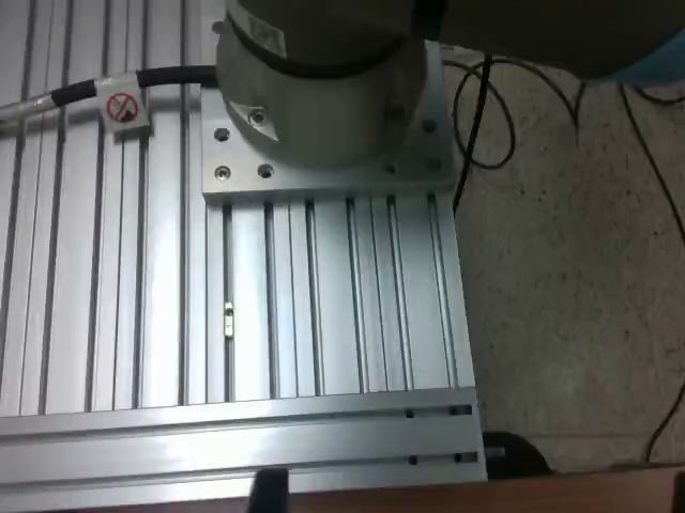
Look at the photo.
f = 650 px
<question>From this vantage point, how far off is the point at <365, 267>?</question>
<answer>about 46.8 cm</answer>
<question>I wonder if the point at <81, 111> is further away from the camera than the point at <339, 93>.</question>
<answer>yes</answer>
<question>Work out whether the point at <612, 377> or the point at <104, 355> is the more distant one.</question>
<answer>the point at <612, 377></answer>
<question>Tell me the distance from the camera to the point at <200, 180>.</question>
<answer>about 48.2 cm</answer>
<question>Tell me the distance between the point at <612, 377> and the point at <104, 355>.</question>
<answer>about 104.1 cm</answer>
